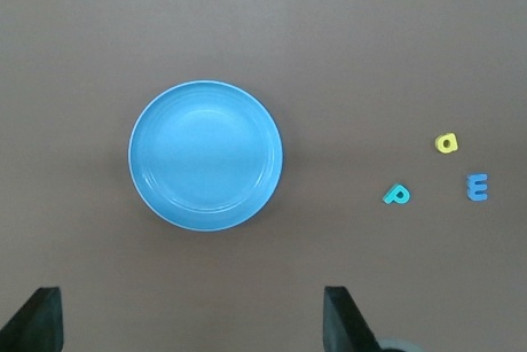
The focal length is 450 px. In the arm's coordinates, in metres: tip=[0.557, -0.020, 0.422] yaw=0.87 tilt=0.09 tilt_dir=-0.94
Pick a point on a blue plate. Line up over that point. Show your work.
Blue plate: pixel (205, 156)
Where the gripper would land: (222, 118)
Offset right in the picture ≈ -0.022 m
Offset up in the picture ≈ -0.050 m
Picture right, in the arm's axes = (cos(yaw), sin(yaw)) = (cos(0.87), sin(0.87)) = (0.645, 0.764)
Picture up, in the arm's axes = (-sin(yaw), cos(yaw)) = (-0.764, 0.645)
Move = offset right * picture right + offset up * picture up = -0.022 * (0.645, 0.764) + (-0.050) * (-0.764, 0.645) = (0.024, -0.049) m
Goal = tip + move = (0.557, -0.020) + (0.024, -0.049) = (0.581, -0.069) m
Length of the move = sqrt(0.024^2 + (-0.049)^2) = 0.055 m
Lined up already (within 0.02 m)? 0.055 >= 0.02, so no
